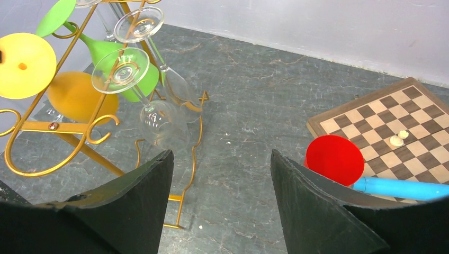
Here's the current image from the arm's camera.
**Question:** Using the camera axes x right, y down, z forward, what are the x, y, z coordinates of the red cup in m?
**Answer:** [0.183, 0.049, 0.376]

